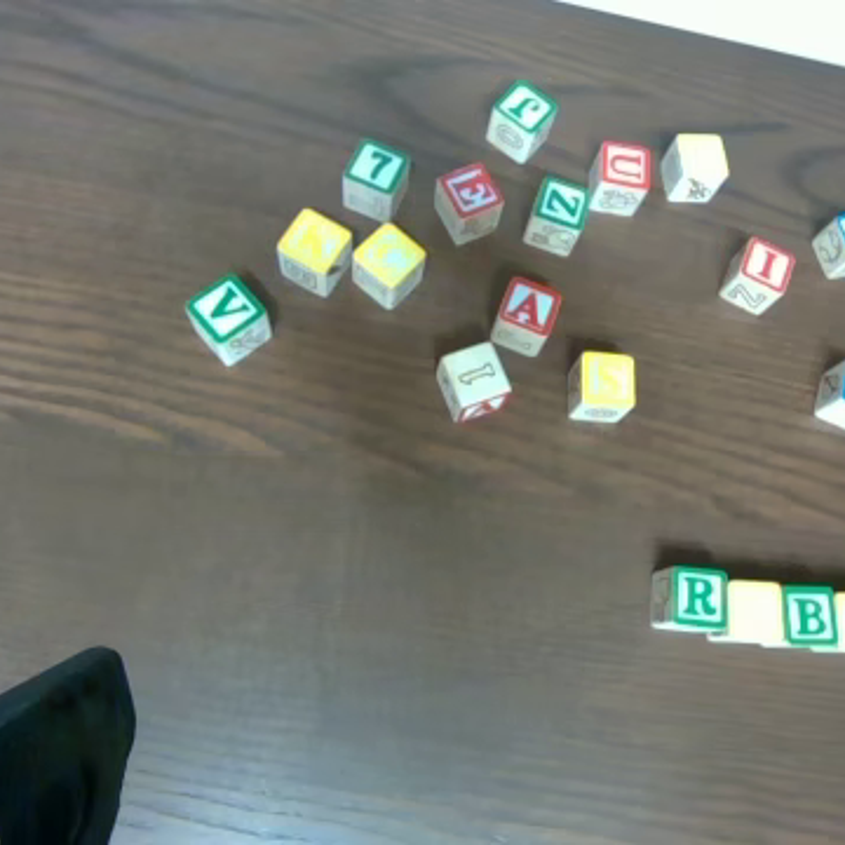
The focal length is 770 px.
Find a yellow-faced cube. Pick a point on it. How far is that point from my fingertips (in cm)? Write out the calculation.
Where the fingertips would meet: pixel (488, 693), depth ≈ 9.5 cm
Yellow-faced cube: pixel (388, 257), depth ≈ 41.4 cm
Forward = object depth − fingertip depth = 41.4 − 9.5 = 31.9 cm
Right of the fingertips ≈ -5.7 cm
Down from the fingertips ≈ -12.4 cm
Straight-line distance = √(forward² + right² + down²) = √(31.9² + (-5.7)² + (-12.4)²) = 34.7 cm
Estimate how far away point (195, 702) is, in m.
0.362
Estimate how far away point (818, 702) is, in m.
0.413
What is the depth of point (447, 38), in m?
0.501
